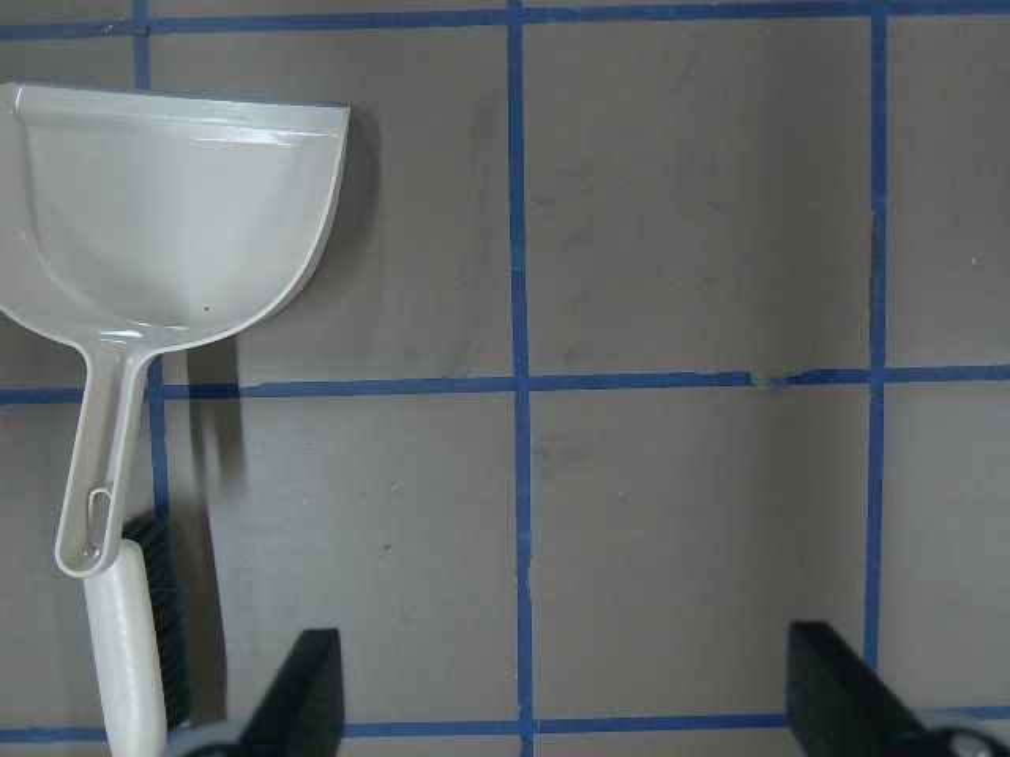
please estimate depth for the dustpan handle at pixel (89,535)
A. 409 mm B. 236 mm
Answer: A.
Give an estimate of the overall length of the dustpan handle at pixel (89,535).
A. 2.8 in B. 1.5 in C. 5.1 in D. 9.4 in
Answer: C.
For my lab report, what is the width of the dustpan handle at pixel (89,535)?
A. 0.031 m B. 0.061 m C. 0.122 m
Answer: A.
